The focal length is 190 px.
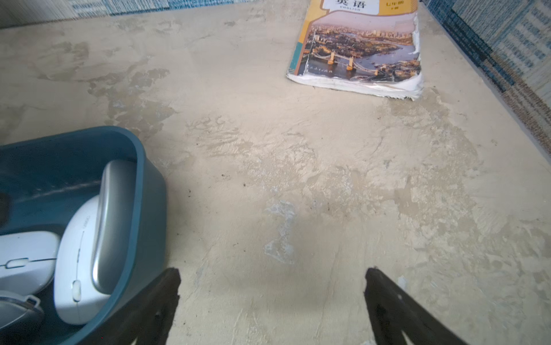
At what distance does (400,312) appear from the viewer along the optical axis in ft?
0.228

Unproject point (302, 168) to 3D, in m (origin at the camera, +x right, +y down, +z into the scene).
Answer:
(0.037, -0.002, 0.233)

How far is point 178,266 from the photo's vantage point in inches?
7.53

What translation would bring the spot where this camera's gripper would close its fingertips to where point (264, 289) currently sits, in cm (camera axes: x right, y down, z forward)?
(-0.8, 5.2, 8.5)

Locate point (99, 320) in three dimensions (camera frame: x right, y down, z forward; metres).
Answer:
(-0.108, 0.087, 0.120)

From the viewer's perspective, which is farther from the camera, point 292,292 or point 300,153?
point 300,153

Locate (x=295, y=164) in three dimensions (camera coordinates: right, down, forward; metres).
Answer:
(0.029, -0.008, 0.236)

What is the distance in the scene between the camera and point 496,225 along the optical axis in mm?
197

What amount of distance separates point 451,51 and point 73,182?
0.564 meters

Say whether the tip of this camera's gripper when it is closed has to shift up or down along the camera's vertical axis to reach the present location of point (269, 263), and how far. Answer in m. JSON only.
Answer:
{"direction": "down", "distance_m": 0.034}

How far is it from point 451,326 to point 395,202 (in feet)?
0.341

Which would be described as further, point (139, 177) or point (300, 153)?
point (300, 153)

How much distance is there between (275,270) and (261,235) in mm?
33

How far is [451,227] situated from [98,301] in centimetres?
33.7

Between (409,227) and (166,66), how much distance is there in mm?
408

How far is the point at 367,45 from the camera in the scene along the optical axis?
1.006ft

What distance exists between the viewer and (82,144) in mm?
194

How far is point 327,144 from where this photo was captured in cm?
24.6

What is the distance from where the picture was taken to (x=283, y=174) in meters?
0.230

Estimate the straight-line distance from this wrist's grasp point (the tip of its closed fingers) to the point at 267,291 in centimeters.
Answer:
10.0

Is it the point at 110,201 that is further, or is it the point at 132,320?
the point at 110,201

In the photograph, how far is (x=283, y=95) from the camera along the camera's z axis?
285 millimetres

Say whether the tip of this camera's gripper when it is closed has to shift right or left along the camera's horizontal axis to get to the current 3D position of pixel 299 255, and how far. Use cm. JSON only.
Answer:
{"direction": "right", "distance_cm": 2.6}

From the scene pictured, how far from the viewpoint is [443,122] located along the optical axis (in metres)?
0.254

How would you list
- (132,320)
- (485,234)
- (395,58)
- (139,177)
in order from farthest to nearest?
(395,58)
(485,234)
(139,177)
(132,320)

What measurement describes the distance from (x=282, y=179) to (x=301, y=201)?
0.033 m

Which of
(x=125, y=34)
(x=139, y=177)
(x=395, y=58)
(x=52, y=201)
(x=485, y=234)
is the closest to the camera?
(x=139, y=177)
